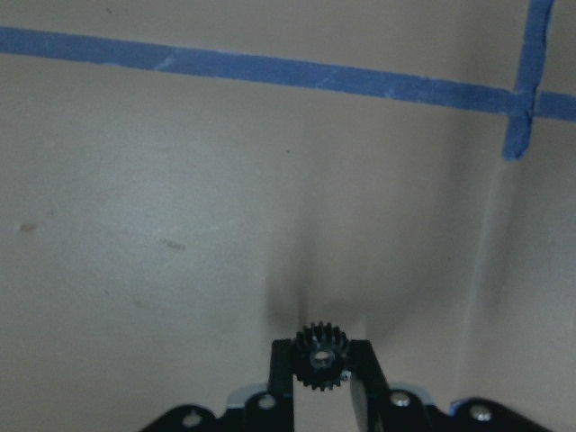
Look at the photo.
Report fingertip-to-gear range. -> 0.6 in
